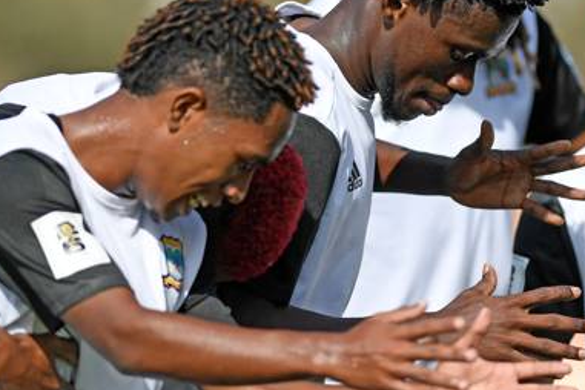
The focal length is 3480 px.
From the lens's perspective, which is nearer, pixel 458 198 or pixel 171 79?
pixel 171 79

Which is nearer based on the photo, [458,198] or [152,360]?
[152,360]

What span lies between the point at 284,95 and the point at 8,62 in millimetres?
40366

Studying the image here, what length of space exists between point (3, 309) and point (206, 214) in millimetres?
791

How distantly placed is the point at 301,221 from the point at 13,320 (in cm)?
102

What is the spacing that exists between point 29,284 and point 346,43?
6.62 ft

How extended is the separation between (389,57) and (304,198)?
718 millimetres

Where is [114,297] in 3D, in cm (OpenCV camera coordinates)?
(-37, 21, 715)

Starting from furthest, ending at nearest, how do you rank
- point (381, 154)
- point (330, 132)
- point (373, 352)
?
point (381, 154), point (330, 132), point (373, 352)

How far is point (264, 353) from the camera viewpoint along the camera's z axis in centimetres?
692

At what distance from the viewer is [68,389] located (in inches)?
305

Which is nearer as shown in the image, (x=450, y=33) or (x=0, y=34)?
(x=450, y=33)

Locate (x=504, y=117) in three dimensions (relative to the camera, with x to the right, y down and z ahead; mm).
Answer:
(750, -274, 12293)

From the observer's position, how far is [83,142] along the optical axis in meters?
7.51

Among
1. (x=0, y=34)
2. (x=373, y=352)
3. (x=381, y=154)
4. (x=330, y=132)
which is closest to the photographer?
(x=373, y=352)

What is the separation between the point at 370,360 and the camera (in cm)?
686

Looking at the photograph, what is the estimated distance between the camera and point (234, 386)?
7.47 metres

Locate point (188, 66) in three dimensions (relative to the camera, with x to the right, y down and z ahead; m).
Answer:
(-0.22, -0.28, 7.48)

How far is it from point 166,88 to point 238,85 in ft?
0.58

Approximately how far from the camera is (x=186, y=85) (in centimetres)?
745

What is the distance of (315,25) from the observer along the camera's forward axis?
942 centimetres

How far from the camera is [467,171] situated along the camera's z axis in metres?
9.74

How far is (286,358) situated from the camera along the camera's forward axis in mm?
6904
